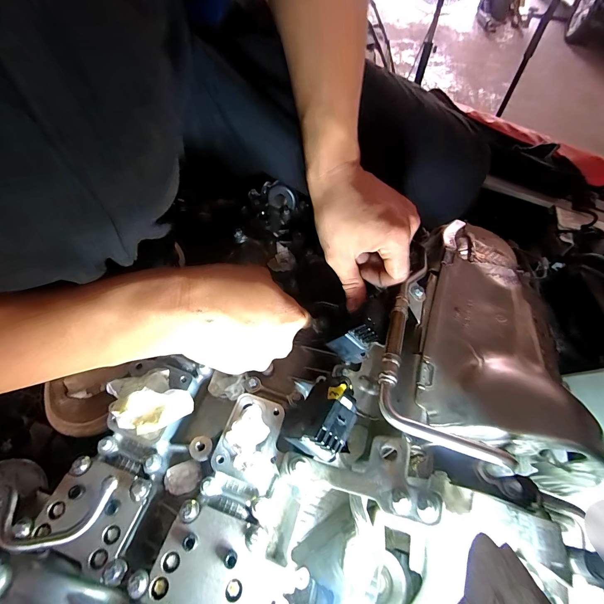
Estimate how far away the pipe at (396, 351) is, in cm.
27.7
